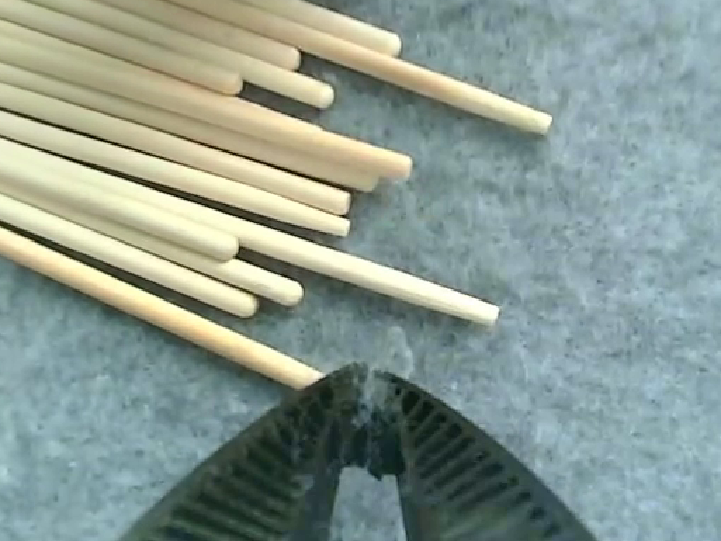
Prompt: Estimate how far from the lens the spot at pixel (x=364, y=125) is.
Response: Roughly 147 mm

Prompt: From where this photo was taken, how far away is the spot at pixel (x=560, y=4)?
Response: Roughly 145 mm

Prompt: Along the viewing direction, how far away is the spot at pixel (x=343, y=523)?
Response: Roughly 135 mm

